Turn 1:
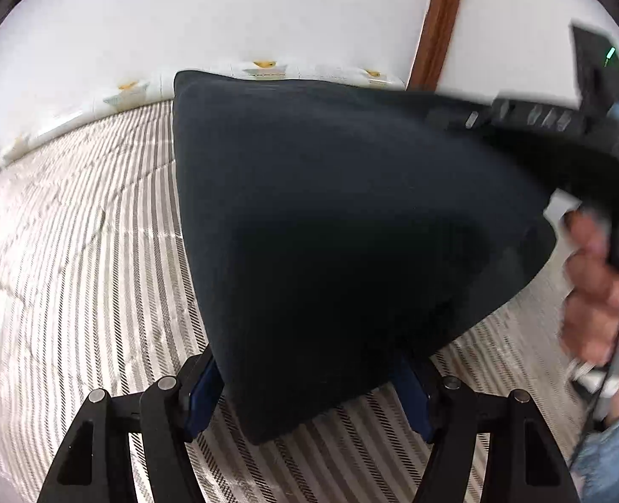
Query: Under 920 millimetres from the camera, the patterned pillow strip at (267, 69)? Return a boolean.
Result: true
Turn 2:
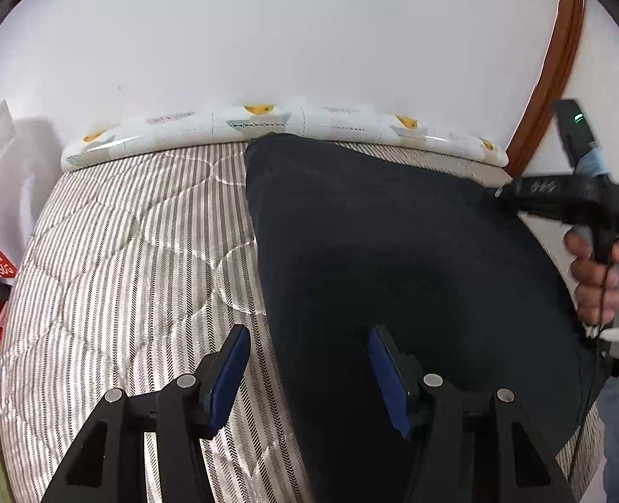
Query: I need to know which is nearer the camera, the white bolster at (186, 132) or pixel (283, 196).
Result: pixel (283, 196)
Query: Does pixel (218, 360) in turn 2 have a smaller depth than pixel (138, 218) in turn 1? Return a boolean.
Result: true
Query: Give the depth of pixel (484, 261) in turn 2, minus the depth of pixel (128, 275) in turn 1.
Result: 29 millimetres
